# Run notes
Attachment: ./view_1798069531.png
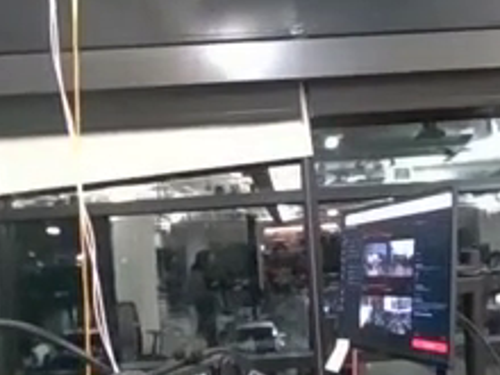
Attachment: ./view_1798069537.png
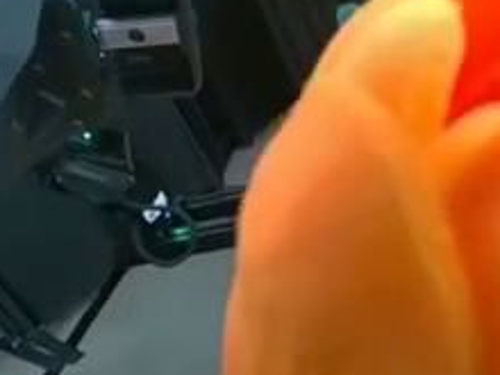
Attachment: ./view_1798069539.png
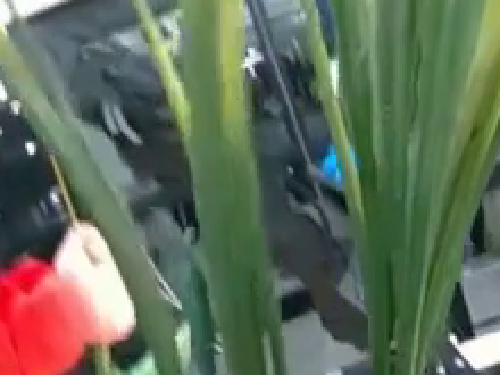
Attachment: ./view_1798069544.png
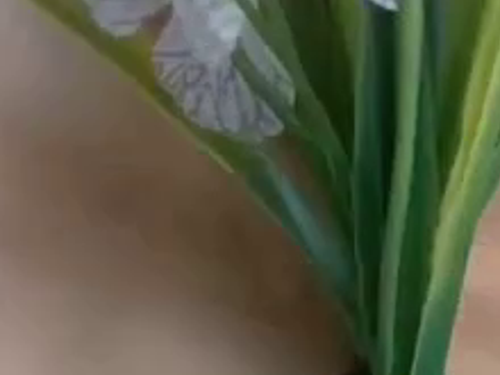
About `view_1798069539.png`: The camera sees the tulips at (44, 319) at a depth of 25 centimeters.
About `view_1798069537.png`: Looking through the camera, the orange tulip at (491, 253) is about 6 centimeters away.
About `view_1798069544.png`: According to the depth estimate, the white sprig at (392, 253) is 9 centimeters from the camera.
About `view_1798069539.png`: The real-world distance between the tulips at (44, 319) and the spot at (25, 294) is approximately 1 centimeter.
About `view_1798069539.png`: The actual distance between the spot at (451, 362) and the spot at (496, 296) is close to 267 centimeters.
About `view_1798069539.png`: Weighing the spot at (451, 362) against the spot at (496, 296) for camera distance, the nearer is the spot at (451, 362).
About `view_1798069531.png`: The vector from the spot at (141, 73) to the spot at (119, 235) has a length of 80 centimeters.
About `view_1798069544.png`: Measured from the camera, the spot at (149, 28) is 9 centimeters away.
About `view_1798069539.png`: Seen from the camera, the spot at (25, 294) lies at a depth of 24 centimeters.
